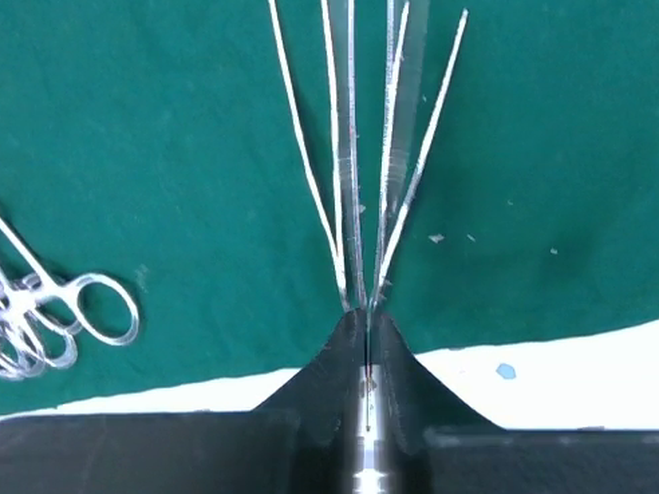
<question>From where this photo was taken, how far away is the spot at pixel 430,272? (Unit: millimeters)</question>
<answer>About 173 millimeters</answer>
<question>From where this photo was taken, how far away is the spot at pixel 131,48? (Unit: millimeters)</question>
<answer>About 168 millimeters</answer>
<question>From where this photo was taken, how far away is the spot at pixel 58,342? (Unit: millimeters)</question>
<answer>About 233 millimeters</answer>
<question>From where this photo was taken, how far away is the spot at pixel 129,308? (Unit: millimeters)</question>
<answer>About 215 millimeters</answer>
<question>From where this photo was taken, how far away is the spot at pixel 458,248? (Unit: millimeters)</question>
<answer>About 166 millimeters</answer>
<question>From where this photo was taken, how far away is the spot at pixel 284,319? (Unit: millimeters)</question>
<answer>About 197 millimeters</answer>
